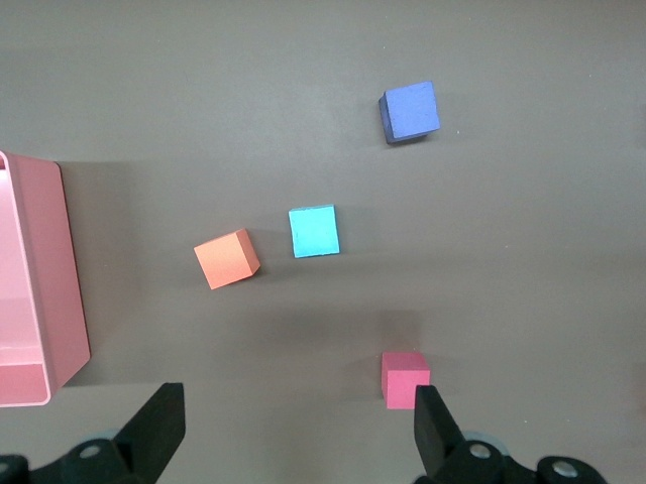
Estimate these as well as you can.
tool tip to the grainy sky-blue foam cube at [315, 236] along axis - 34.2 cm
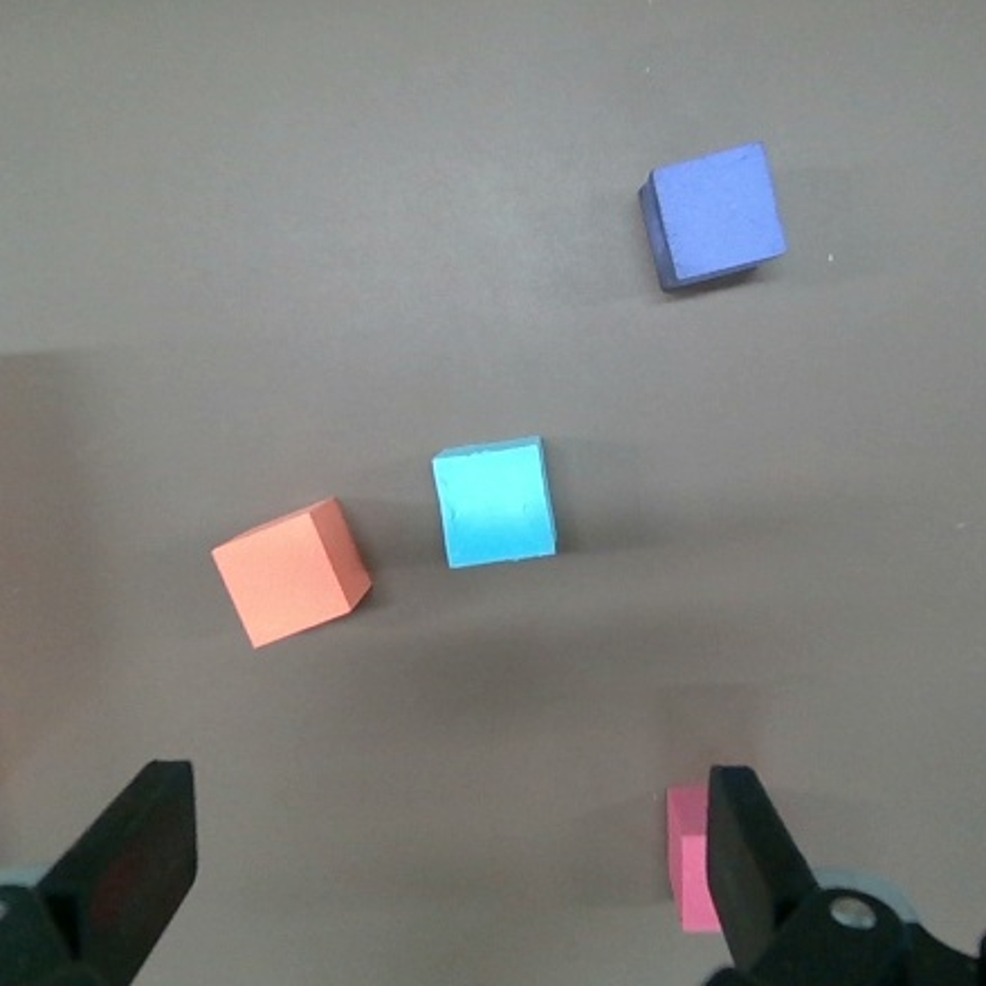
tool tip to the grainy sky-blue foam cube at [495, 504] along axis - 30.6 cm
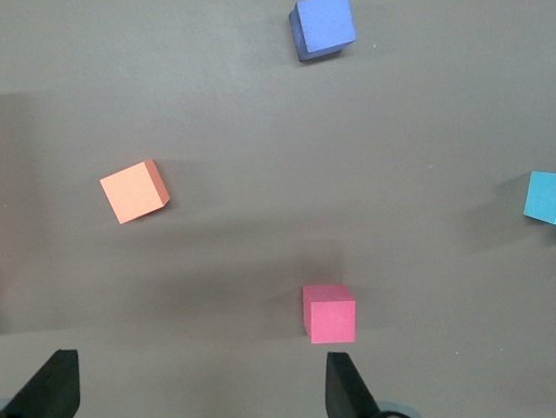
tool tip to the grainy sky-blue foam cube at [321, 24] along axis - 33.7 cm
